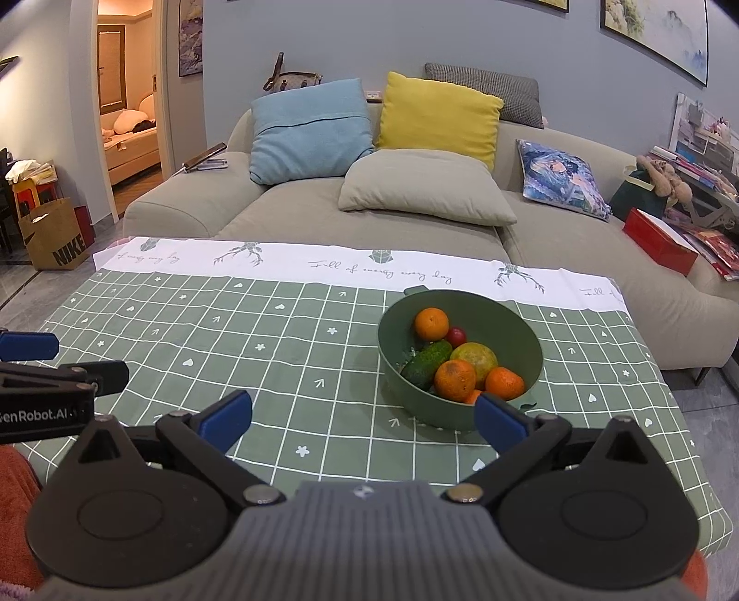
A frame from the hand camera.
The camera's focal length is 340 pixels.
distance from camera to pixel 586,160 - 44 inches
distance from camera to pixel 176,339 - 18 inches
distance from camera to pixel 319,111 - 42 inches
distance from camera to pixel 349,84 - 43 inches
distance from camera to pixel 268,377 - 17 inches
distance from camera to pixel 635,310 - 27 inches
